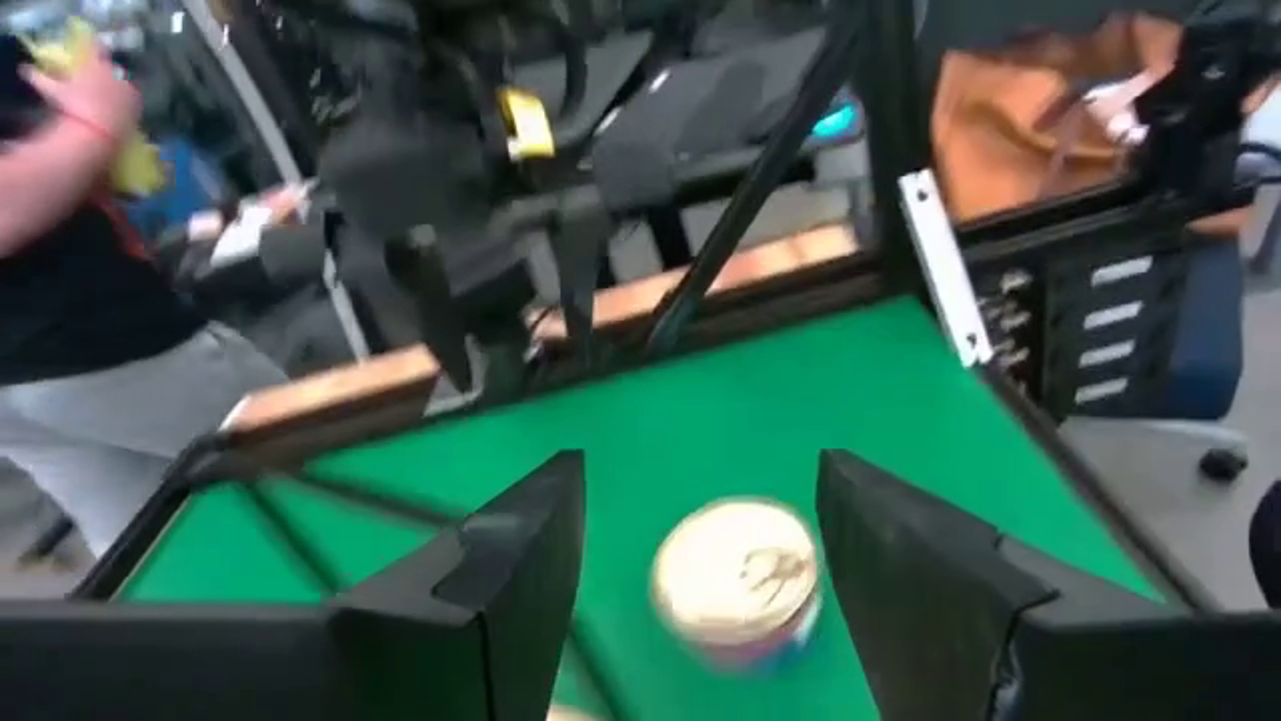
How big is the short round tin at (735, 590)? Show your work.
Physical size ≈ 8.4 cm
Edges: (735, 499), (735, 667)
Size in pixels = 667 - 499 = 168 px
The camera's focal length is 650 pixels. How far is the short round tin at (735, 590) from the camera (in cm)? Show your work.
Depth = focal length × physical size / size in pixels = 650 × 8.4 / 168 = 32.5 cm
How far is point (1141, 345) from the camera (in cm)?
56.7
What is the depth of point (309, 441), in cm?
62.7
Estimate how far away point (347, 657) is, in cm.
3.8
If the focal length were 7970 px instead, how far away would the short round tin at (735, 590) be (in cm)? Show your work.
Depth = focal length × physical size / size in pixels = 7970 × 8.4 / 168 = 398.5 cm
